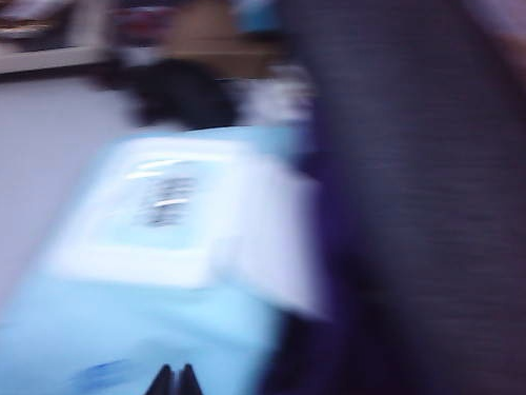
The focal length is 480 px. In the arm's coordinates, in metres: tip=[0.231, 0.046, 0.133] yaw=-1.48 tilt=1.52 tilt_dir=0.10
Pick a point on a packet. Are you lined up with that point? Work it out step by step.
Packet: pixel (141, 292)
Going straight down, the gripper lands: below the picture
Gap right in the picture ≈ -0.028 m
Gap up in the picture ≈ 0.078 m
Picture right, in the arm's axes = (cos(yaw), sin(yaw)) = (cos(-1.48), sin(-1.48)) = (0.091, -0.996)
Picture up, in the arm's axes = (-sin(yaw), cos(yaw)) = (0.996, 0.091)
Move = gap right × picture right + gap up × picture up = -0.028 × (0.091, -0.996) + 0.078 × (0.996, 0.091) = (0.075, 0.035) m
New position = tip + move = (0.231, 0.046) + (0.075, 0.035) = (0.306, 0.081) m
Length of the move = √(0.075² + 0.035²) = 0.083 m
Lined up (within 0.02 m)? 0.083 ≥ 0.02, so no
